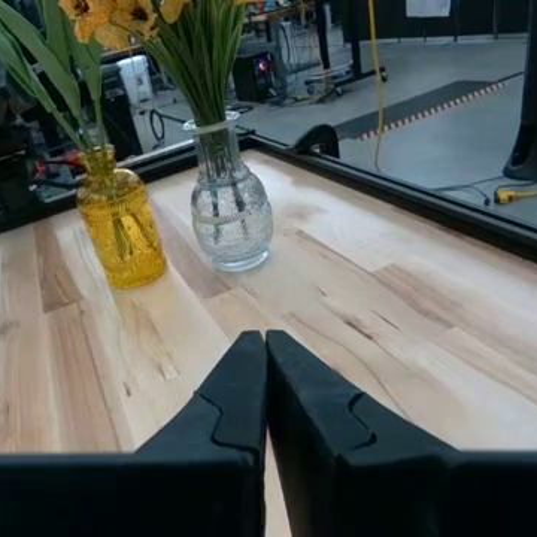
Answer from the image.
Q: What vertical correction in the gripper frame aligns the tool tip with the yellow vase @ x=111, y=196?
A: Move the gripper 3.2 centimetres down.
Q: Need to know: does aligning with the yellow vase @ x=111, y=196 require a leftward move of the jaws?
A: yes
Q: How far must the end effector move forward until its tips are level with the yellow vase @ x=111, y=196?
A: Still 32.9 centimetres.
